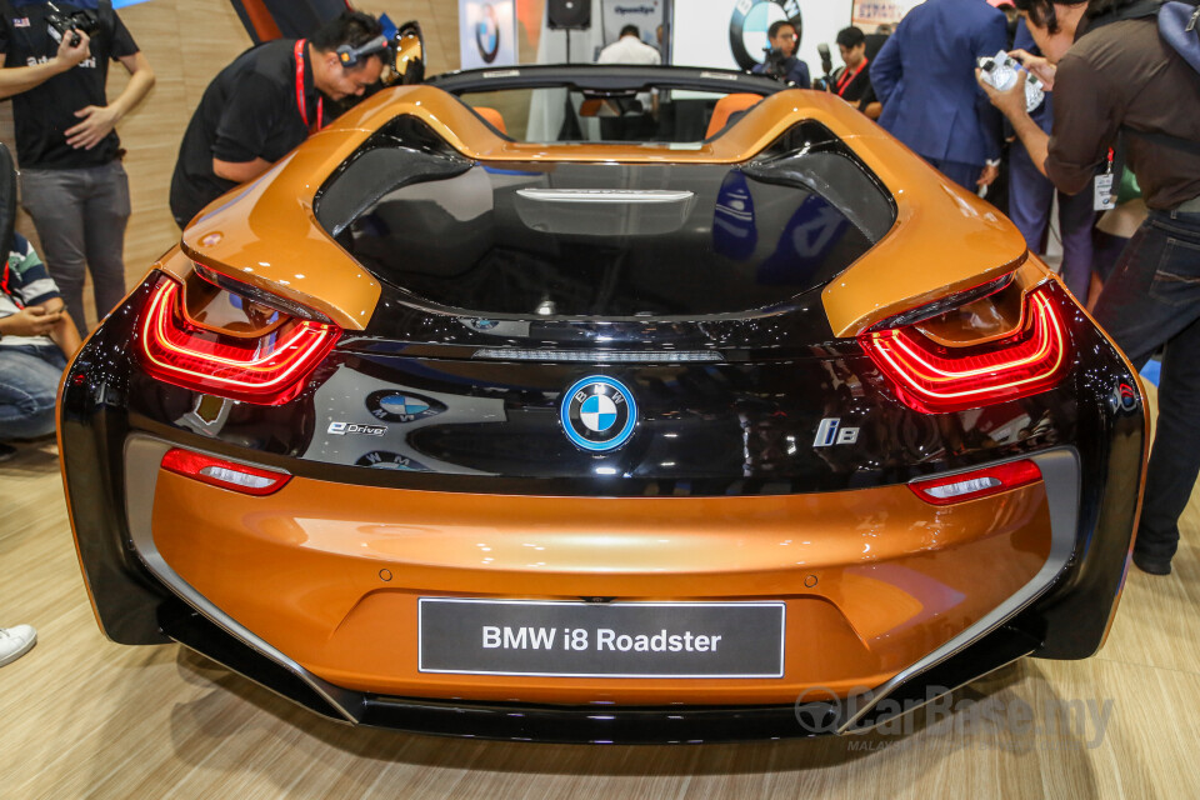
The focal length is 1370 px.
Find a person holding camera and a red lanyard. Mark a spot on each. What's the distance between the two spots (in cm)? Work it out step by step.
Person holding camera: at (271, 106), depth ≈ 422.2 cm
Red lanyard: at (301, 91), depth ≈ 431.4 cm
Gap in the image plane ≈ 9.9 cm
Depth gap = 431.4 − 422.2 = 9.2 cm
Total distance = √(gap in the image plane² + depth gap²) = √(9.9² + 9.2²) = 13.5 cm
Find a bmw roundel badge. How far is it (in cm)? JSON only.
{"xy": [598, 413], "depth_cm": 218.8}
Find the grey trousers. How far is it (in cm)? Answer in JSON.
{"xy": [81, 231], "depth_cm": 467.6}
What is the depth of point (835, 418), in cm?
219.9
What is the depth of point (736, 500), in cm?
218.4
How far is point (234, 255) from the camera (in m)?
2.325
